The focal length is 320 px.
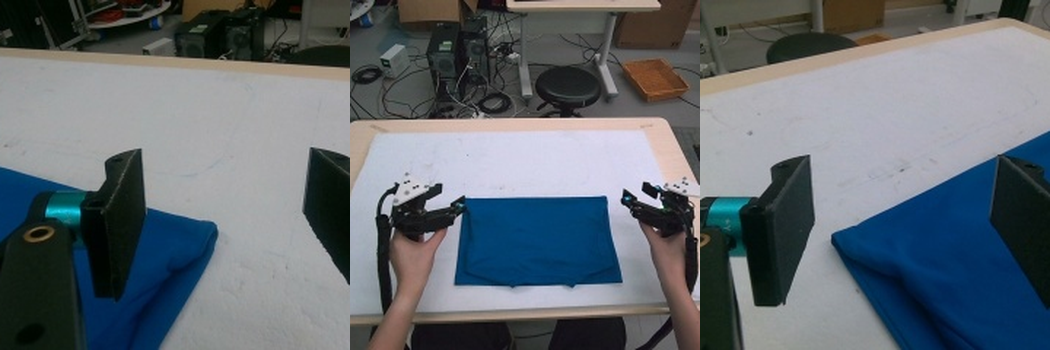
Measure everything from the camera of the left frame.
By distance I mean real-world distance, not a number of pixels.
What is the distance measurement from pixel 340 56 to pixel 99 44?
2054mm

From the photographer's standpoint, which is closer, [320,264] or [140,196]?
[140,196]

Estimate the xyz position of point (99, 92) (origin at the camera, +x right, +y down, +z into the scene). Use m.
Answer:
(-0.096, -0.106, 0.412)

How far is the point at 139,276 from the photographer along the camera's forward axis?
7.86 inches

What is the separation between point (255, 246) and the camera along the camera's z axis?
20.5 cm

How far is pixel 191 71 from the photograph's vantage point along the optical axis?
0.420 meters

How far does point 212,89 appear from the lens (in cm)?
37.5

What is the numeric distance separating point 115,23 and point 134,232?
2.704 metres

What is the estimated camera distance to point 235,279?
191 millimetres

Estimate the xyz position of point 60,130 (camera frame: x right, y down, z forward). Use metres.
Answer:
(-0.125, -0.049, 0.355)

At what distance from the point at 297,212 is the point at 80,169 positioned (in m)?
0.191

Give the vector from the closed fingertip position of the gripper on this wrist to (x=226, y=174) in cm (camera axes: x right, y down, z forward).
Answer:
(2.8, -0.7, 15.0)

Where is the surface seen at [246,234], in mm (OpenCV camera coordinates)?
(49, 40, 214)

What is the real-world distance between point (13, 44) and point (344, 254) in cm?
216.1

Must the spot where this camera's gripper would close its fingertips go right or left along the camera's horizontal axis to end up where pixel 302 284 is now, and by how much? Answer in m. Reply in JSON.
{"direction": "right", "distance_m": 0.059}

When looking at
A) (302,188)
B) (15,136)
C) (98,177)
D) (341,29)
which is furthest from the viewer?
(341,29)

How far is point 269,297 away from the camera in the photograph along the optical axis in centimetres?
17.9

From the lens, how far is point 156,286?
0.191 metres

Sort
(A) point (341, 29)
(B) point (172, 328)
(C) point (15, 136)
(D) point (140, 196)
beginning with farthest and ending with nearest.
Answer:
1. (A) point (341, 29)
2. (C) point (15, 136)
3. (B) point (172, 328)
4. (D) point (140, 196)

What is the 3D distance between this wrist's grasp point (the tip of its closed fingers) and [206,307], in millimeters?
98

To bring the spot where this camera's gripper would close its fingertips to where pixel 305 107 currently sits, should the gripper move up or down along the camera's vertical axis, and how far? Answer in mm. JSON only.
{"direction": "up", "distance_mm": 76}

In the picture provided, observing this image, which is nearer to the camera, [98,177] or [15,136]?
[98,177]

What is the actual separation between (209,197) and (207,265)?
60 millimetres

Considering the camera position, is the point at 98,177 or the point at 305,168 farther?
the point at 98,177

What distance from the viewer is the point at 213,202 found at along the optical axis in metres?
0.241

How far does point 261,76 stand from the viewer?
382 mm

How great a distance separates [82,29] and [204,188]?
2594 mm
